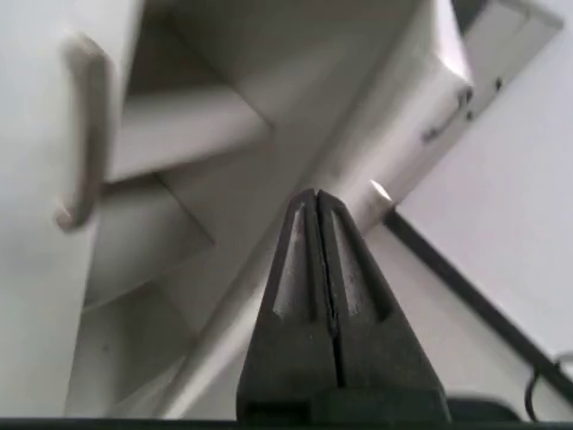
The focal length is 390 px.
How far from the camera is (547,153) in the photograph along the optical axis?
0.967 metres

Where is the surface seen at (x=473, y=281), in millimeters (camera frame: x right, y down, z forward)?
(546, 194, 1135)

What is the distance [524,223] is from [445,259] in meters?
0.235

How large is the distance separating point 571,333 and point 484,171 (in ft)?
1.571

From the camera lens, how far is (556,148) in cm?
95.4

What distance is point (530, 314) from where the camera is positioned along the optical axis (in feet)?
3.432

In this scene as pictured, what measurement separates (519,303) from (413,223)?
14.21 inches

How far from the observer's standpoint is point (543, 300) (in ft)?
3.413

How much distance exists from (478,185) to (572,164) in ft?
0.705

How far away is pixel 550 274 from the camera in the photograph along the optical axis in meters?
1.037

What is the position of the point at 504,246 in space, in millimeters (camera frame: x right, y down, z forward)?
(612, 89, 1091)

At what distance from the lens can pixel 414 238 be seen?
1221 mm

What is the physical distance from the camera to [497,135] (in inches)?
38.52

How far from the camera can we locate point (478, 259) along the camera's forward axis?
3.660ft

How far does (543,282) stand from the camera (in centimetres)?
105.4

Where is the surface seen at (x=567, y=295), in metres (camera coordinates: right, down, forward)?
(0.742, 0.213, 1.019)
